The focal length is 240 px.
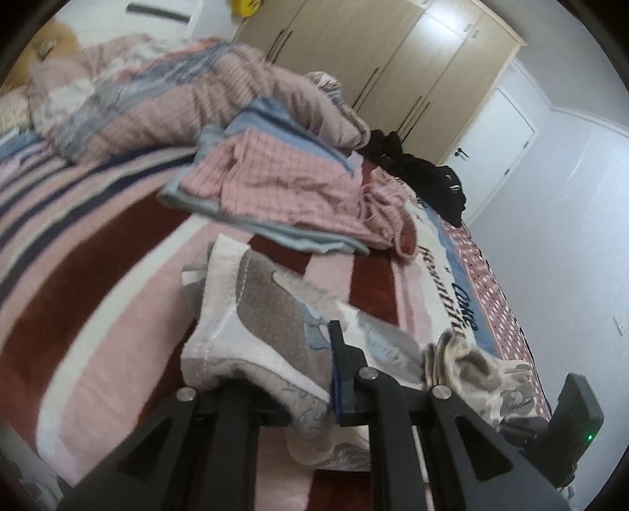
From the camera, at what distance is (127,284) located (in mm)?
165

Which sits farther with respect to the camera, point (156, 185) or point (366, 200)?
point (366, 200)

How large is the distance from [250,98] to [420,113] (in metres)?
1.777

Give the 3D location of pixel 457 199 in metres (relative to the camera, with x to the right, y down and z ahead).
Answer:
(0.648, -0.292, 0.915)

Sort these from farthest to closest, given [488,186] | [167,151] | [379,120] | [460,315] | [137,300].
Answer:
1. [488,186]
2. [379,120]
3. [460,315]
4. [167,151]
5. [137,300]

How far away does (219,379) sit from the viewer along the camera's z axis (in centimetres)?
6.8

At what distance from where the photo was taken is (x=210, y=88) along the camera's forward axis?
1.192 ft

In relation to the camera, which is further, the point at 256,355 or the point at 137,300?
the point at 137,300

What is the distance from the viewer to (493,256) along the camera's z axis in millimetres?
2066

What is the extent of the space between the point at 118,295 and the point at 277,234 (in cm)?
20.0

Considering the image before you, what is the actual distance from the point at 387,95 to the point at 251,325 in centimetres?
208.7

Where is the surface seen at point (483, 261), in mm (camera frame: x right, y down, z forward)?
(700, -13, 809)

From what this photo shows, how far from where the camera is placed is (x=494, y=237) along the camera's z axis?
7.015ft

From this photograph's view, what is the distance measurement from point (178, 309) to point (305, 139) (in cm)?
40.8

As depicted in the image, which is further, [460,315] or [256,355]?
[460,315]

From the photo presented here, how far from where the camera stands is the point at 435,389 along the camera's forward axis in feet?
0.221

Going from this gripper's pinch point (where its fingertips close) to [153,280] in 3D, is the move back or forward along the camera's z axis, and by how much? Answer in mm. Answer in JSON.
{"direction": "forward", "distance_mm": 51}

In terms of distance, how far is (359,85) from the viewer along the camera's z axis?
149.3cm

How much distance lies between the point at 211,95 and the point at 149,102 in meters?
0.130

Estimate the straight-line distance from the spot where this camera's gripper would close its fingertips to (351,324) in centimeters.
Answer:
9.5

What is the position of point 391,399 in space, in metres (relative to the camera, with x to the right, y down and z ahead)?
(0.024, 0.041, 0.063)

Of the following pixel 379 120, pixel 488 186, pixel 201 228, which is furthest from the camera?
pixel 488 186

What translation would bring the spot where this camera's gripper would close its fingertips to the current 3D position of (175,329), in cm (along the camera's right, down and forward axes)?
(-10.9, 1.7, 3.4)

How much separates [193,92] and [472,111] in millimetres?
2174

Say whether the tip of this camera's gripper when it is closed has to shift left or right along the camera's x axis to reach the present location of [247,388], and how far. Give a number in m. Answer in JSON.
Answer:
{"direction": "left", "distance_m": 0.020}

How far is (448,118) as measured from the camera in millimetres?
1519

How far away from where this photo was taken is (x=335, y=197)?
37.7 centimetres
